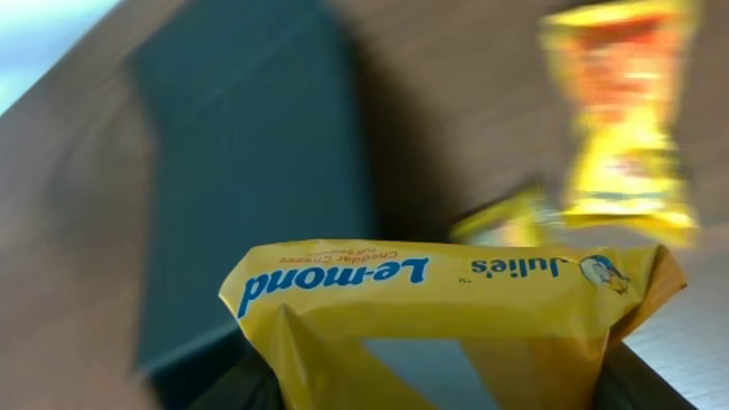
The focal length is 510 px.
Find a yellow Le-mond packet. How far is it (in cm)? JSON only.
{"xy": [616, 42], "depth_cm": 24.1}
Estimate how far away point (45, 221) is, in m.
0.48
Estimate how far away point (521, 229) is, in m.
0.29
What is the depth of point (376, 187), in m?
0.33
